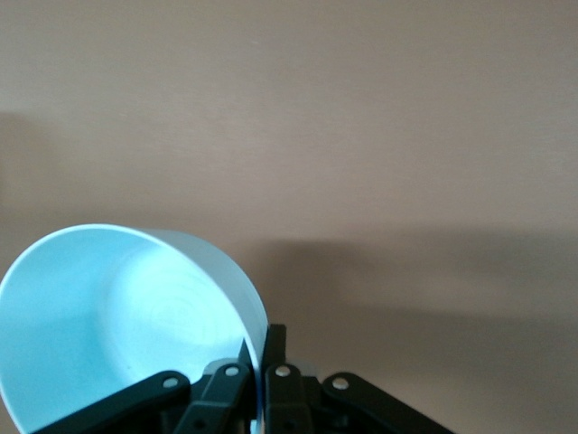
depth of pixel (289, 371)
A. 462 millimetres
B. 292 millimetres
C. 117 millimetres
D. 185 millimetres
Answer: C
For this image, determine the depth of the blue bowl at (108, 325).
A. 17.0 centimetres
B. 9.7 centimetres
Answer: A
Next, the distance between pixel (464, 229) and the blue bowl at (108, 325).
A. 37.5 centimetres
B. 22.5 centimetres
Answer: B
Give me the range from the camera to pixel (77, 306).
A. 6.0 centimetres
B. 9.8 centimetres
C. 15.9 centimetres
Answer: C
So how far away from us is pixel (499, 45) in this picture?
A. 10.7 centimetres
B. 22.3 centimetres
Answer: B
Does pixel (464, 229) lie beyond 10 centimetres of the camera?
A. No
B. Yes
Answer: B
